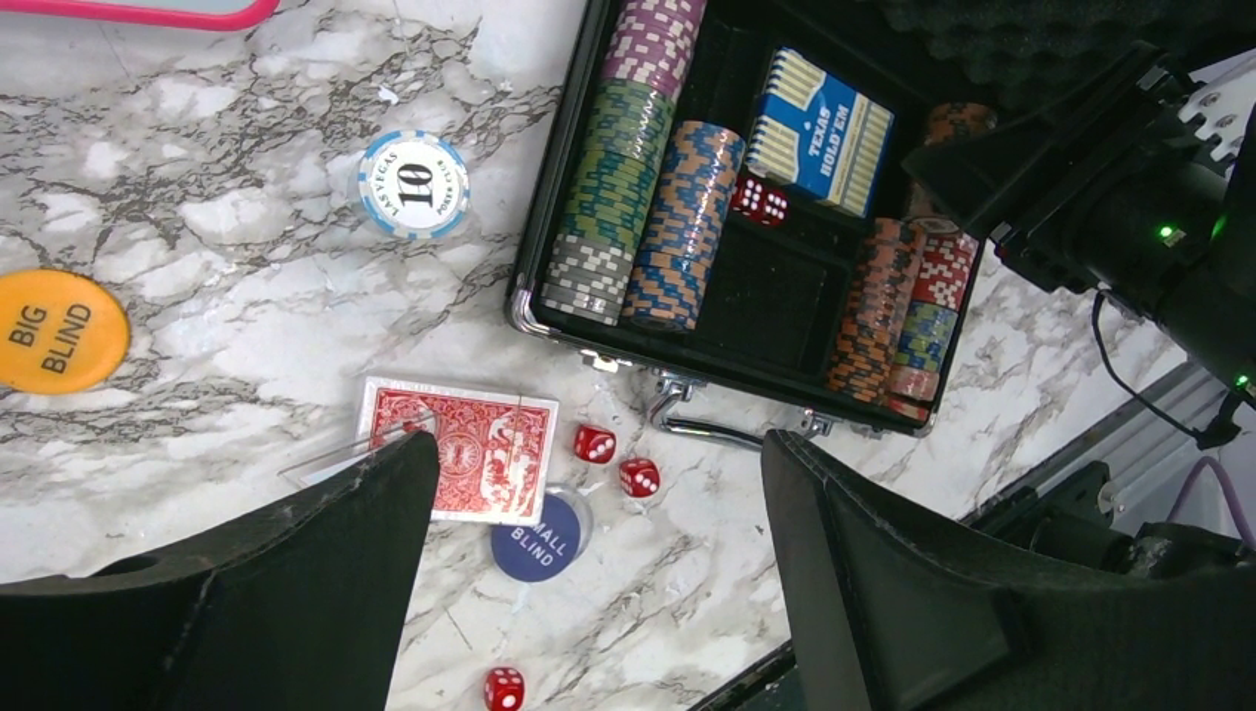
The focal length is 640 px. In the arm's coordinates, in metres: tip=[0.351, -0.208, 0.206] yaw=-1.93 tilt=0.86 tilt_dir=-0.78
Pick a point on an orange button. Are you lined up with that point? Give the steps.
Orange button: pixel (62, 319)
Spot straight below the gripper: (449, 364)
Gap right in the image ≈ -0.148 m
Gap up in the image ≈ 0.025 m
Image right, in the arm's axes = (cos(yaw), sin(yaw)) = (cos(-1.93), sin(-1.93)) = (-0.352, -0.936)
Image up, in the arm's axes = (-sin(yaw), cos(yaw)) = (0.936, -0.352)
Move = gap right × image right + gap up × image up = -0.148 × (-0.352, -0.936) + 0.025 × (0.936, -0.352) = (0.075, 0.130) m
Goal = tip + move = (0.351, -0.208) + (0.075, 0.130) = (0.426, -0.078) m
Length of the move = √(0.075² + 0.130²) = 0.150 m
Lined up (within 0.02 m)? 0.150 ≥ 0.02, so no
